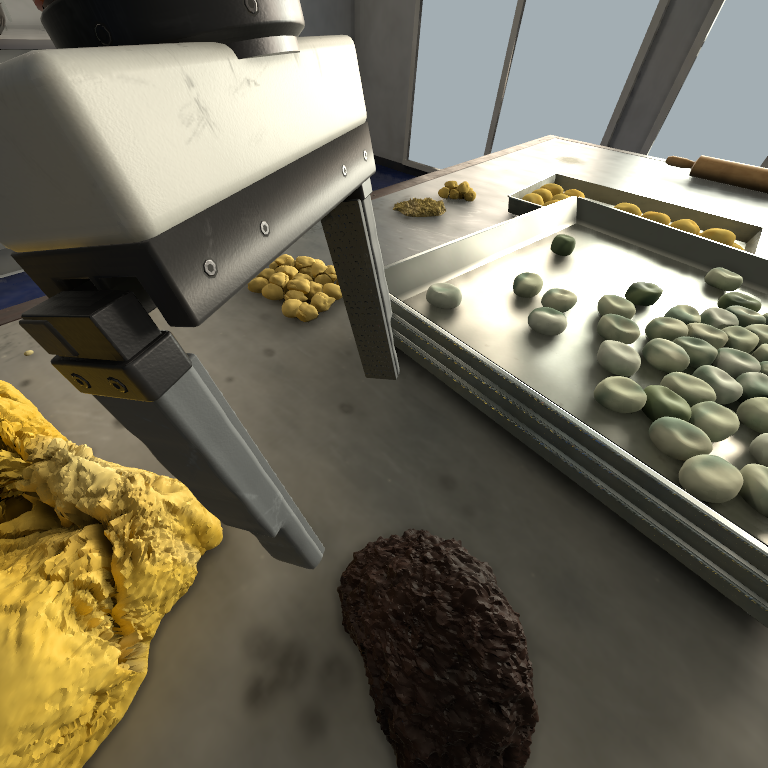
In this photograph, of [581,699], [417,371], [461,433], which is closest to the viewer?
[581,699]

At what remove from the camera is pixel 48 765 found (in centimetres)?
17.7

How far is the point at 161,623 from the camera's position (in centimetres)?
24.6

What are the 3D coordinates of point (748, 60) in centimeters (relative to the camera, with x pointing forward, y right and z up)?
(183.9, 187.1, 166.1)

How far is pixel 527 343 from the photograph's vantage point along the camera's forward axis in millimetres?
429

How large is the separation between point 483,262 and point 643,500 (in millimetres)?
403

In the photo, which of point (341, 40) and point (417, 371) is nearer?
point (341, 40)

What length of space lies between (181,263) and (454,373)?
1.074 ft

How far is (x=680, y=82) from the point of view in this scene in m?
2.01

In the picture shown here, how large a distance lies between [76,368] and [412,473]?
286 mm

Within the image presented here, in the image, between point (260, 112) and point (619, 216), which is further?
point (619, 216)

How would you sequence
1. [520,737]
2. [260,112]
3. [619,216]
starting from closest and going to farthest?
[260,112] < [520,737] < [619,216]

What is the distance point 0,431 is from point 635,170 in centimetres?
155.7

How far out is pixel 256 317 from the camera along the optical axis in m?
0.49

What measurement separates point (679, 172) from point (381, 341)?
146.3 centimetres

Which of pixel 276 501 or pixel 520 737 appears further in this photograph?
pixel 520 737

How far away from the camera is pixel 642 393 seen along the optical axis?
349mm

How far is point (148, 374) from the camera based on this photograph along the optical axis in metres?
0.08

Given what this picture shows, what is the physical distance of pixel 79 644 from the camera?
0.19 meters

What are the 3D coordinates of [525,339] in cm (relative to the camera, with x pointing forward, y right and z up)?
(43.5, 17.2, 5.4)

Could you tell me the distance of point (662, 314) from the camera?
1.609 ft

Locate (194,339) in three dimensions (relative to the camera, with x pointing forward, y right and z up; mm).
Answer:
(453, -240, 56)

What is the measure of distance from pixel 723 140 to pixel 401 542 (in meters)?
3.01
